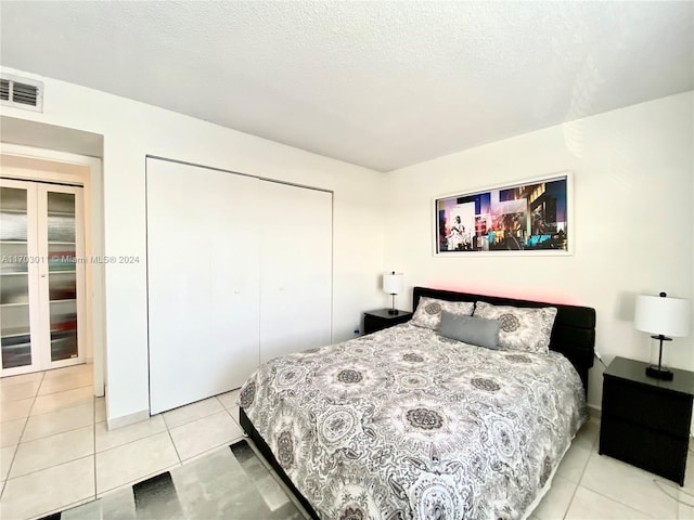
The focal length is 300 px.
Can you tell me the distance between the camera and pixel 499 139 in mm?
3029

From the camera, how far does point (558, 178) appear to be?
2658mm

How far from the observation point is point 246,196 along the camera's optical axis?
3.00m

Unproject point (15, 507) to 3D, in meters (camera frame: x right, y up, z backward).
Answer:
(-1.77, -1.32, -1.60)

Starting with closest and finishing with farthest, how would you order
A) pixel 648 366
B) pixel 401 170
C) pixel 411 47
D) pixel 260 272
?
pixel 411 47 → pixel 648 366 → pixel 260 272 → pixel 401 170

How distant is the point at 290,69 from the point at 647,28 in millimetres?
1959

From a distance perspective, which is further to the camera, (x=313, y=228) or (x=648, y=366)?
(x=313, y=228)

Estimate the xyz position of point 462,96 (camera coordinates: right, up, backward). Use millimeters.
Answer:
(860, 1216, -2229)

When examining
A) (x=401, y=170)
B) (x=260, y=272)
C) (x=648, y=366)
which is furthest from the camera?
(x=401, y=170)

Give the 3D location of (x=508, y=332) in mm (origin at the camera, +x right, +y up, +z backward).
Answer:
(1382, -619, -2566)

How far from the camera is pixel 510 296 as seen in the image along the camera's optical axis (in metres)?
3.02

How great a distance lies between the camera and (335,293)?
3.81 m

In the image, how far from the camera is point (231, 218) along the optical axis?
115 inches

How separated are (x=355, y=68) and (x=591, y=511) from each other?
288cm

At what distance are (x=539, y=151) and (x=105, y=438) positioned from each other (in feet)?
14.2

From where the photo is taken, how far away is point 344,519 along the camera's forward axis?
4.00 ft

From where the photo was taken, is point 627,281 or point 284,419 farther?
point 627,281

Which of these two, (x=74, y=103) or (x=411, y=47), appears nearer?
(x=411, y=47)

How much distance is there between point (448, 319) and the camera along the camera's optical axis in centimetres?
284

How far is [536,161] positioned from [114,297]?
12.6 ft

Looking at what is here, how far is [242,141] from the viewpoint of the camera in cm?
295

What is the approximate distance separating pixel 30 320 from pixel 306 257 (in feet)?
10.3

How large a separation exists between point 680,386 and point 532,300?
1121 mm
